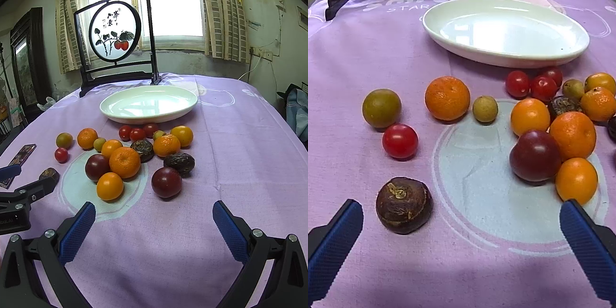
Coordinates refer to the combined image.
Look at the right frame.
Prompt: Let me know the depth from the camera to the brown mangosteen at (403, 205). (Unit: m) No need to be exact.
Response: 0.16 m

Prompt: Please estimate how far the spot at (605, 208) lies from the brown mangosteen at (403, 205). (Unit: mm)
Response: 163 mm

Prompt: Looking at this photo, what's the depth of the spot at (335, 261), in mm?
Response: 79 mm

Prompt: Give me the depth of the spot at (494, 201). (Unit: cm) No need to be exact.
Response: 18 cm

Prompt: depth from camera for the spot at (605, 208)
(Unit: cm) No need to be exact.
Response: 18 cm

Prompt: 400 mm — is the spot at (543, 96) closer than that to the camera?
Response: Yes

